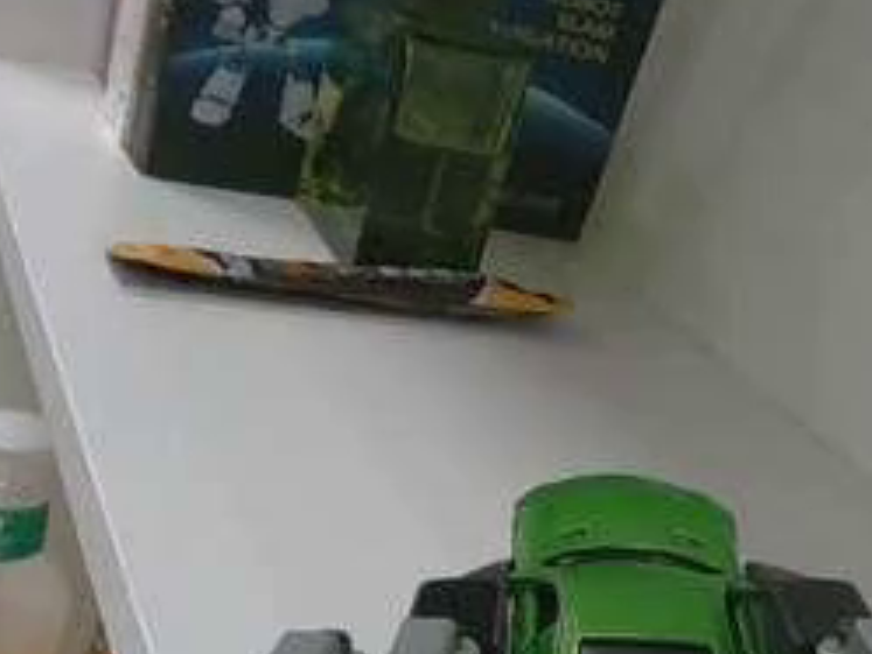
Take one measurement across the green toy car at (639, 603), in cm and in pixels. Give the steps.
Real span: about 3.6 cm
Edges: (509, 603), (758, 603)
Span in the image = 758 - 509 = 249 px
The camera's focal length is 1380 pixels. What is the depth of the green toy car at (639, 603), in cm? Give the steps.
Depth = focal length * real span / span in the image = 1380 * 3.6 / 249 = 20.0 cm
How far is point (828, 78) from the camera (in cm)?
46.9
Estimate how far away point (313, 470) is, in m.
0.334
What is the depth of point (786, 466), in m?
0.421
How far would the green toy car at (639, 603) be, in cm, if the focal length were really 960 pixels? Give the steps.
Depth = focal length * real span / span in the image = 960 * 3.6 / 249 = 13.9 cm
